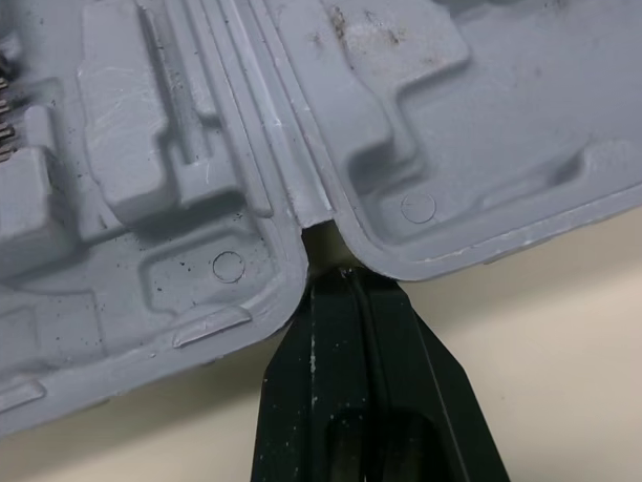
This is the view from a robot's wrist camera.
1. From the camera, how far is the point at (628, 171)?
7.8 cm.
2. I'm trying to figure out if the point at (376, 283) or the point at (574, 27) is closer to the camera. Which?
The point at (376, 283).
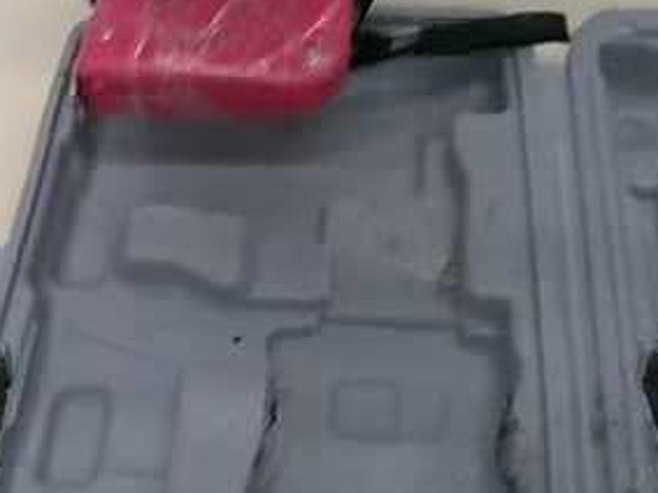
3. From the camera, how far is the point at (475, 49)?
23.2 cm.
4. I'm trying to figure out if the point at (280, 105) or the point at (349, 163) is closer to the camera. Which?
The point at (280, 105).
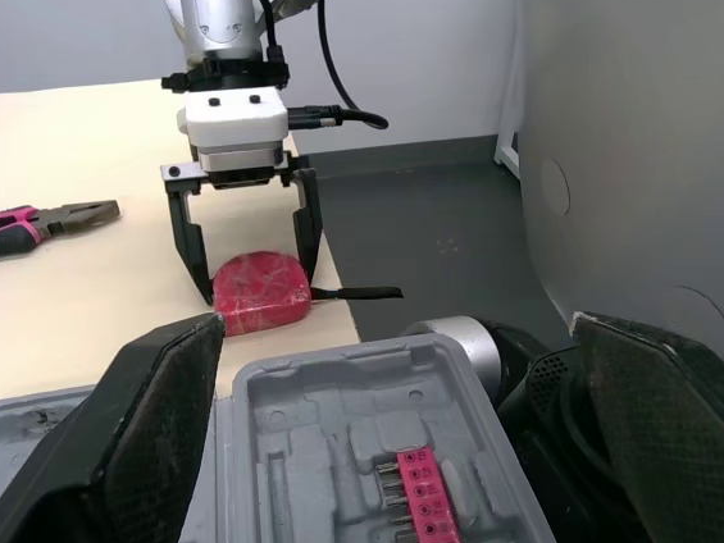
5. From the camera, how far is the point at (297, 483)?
21.2 cm.
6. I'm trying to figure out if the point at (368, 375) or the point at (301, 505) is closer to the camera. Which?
The point at (301, 505).
